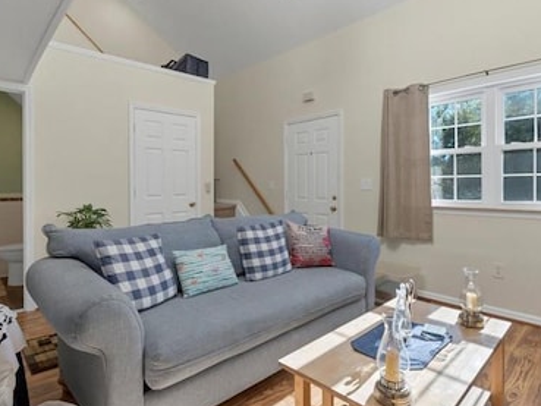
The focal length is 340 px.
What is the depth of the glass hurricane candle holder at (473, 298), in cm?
159.3
